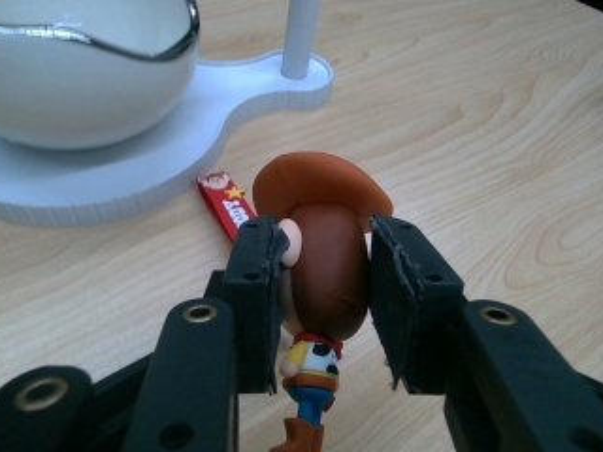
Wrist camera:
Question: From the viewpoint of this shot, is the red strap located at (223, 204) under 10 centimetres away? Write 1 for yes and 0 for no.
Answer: 0

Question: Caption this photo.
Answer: A robot gripper holds a small cowboy figure by its head above a wooden table.

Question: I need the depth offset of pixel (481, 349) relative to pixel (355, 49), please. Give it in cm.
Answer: -30.2 centimetres

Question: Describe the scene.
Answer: A black two-jawed gripper is holding a small toy cowboy with a brown hat, a yellow top and blue trousers over a light wood-grain surface. Behind it is a white stand with an upright post and a shiny white bowl-like object with a silver wavy line. A red strip with a yellow star and white lettering lies near the figure.

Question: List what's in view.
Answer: A black gripper, a toy cowboy figure, a red strip with a star, a white base with a post, a rounded white object with a silver line, and a wood-grain surface.

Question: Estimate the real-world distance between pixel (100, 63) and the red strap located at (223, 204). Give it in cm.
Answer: 8.7 centimetres

